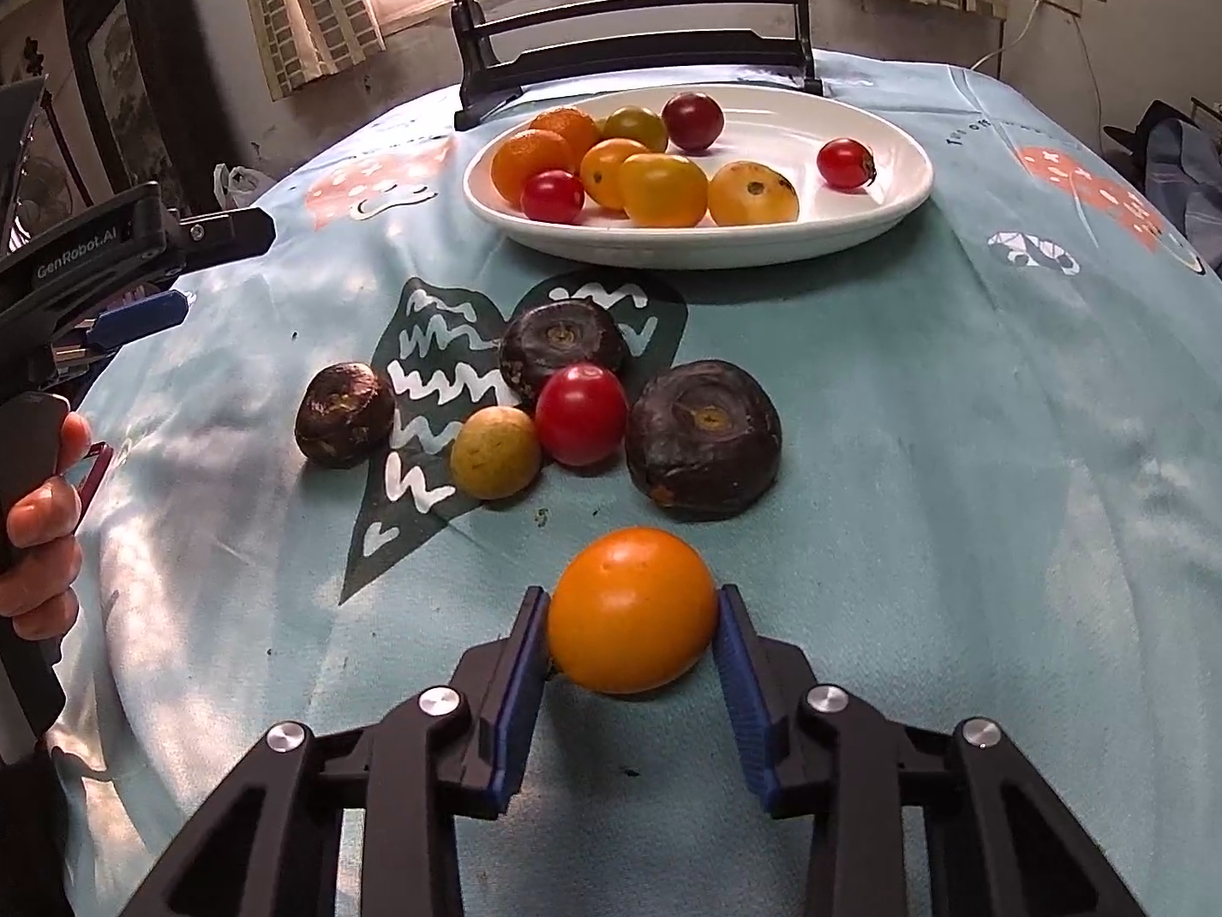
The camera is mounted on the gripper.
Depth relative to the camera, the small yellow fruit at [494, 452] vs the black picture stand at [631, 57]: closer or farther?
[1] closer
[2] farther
1
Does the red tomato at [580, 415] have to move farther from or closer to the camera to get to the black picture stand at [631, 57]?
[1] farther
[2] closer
1
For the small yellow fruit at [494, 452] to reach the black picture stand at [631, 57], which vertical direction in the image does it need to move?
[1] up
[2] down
1
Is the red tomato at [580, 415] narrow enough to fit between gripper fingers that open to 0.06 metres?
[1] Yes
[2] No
1
